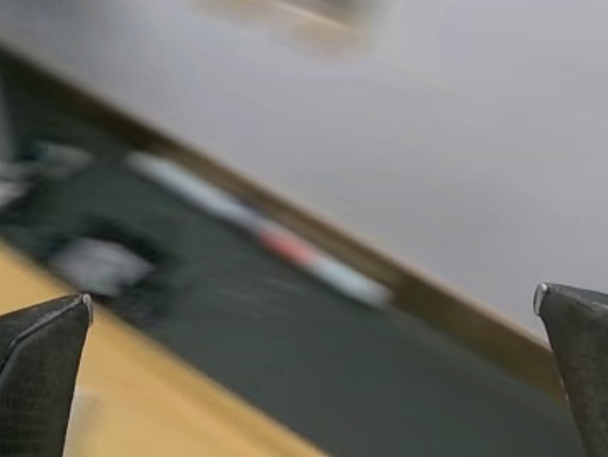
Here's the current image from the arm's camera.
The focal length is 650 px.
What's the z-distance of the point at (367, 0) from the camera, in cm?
~97.7 centimeters
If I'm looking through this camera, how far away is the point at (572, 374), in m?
~0.099 meters
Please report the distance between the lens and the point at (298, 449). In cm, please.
~31.1 centimeters
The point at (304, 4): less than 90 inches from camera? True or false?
true
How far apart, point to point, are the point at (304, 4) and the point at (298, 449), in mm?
~868 millimeters
